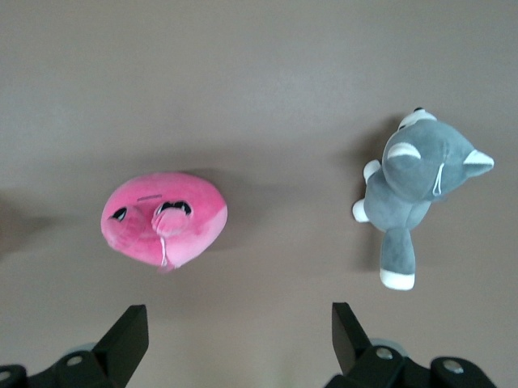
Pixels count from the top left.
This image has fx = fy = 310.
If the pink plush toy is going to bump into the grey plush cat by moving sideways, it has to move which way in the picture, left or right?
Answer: right
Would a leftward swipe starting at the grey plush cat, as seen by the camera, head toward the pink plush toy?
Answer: yes
